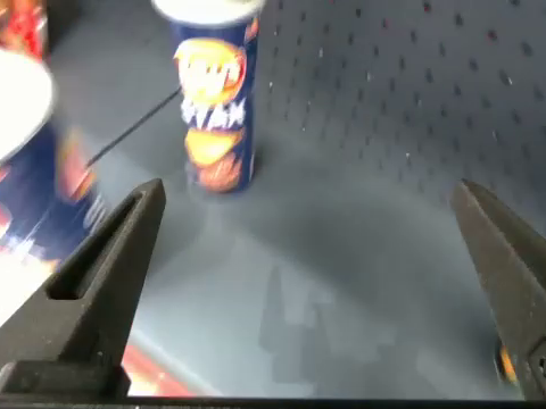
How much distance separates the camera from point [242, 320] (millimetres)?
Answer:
Approximately 327 millimetres.
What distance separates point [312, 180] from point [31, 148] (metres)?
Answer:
Approximately 0.301 metres.
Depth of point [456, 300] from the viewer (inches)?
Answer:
Approximately 14.3 inches.
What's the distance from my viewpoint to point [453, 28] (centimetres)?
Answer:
Approximately 29.8 centimetres.
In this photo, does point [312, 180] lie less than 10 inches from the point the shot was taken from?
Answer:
No.
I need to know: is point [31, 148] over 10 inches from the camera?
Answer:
No.
